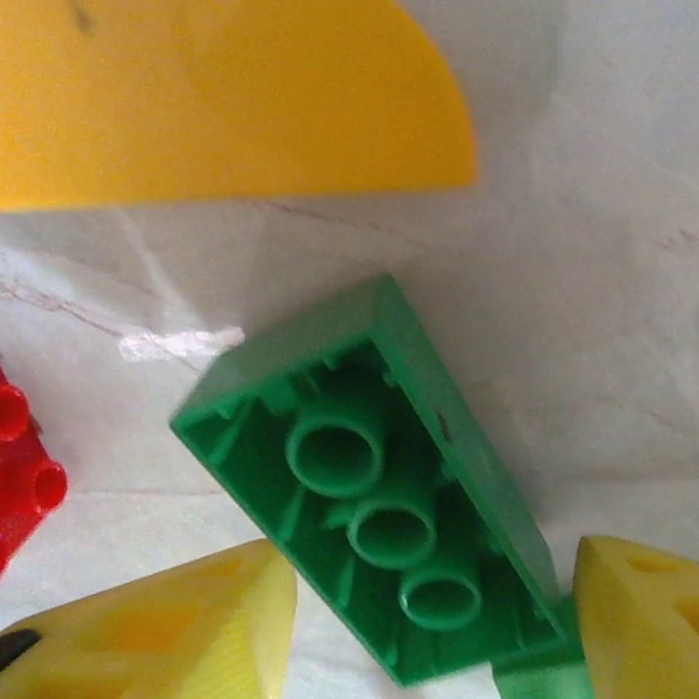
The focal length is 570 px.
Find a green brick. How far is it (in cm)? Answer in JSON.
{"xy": [332, 423], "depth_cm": 7.5}
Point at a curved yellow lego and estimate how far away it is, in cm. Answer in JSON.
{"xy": [102, 101], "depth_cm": 5.0}
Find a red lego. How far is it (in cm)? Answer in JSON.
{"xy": [15, 484], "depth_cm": 9.6}
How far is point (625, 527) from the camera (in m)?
0.111
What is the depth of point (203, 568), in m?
0.078
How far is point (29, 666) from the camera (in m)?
0.057
